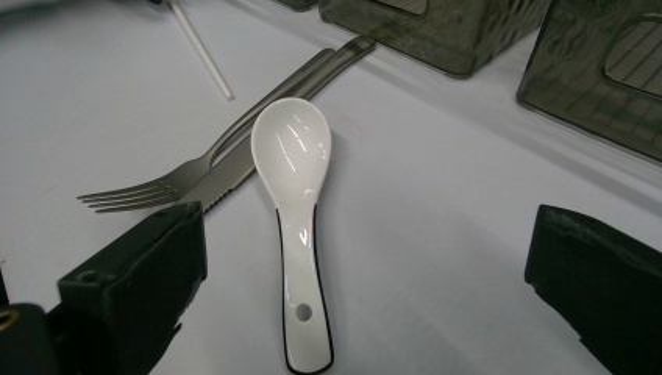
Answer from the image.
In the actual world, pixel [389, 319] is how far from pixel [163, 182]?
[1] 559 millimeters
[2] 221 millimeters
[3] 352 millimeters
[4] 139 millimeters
[4] 139 millimeters
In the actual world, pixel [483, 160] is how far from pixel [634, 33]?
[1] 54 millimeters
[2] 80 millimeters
[2] 80 millimeters
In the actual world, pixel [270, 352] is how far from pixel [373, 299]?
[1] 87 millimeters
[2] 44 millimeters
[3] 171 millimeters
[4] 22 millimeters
[2] 44 millimeters
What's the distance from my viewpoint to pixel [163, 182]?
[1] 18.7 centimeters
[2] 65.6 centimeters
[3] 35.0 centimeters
[1] 18.7 centimeters
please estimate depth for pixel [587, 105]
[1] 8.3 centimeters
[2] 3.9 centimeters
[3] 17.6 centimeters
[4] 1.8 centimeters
[3] 17.6 centimeters
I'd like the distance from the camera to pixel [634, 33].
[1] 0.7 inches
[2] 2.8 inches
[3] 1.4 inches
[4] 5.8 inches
[4] 5.8 inches
